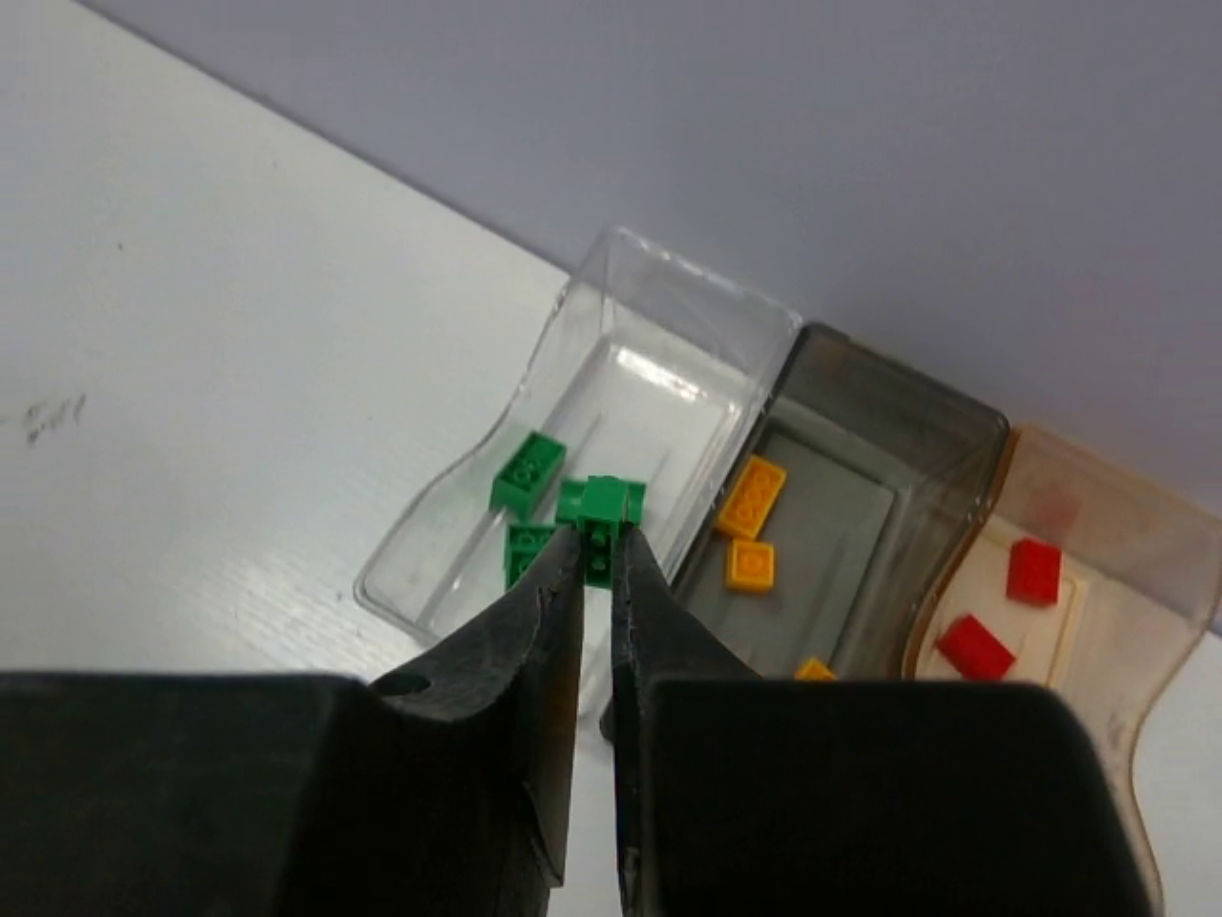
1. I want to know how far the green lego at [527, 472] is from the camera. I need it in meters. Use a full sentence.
The distance between the lens and the green lego at [527, 472] is 0.284m.
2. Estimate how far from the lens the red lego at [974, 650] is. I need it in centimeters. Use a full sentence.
The depth of the red lego at [974, 650] is 28.3cm.
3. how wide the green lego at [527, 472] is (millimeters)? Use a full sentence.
From the image, the width of the green lego at [527, 472] is estimated at 18mm.
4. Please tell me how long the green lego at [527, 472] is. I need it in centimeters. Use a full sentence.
The estimate for the length of the green lego at [527, 472] is 3.3cm.
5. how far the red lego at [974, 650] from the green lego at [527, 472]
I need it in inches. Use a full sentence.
distance from the red lego at [974, 650] to the green lego at [527, 472] is roughly 7.2in
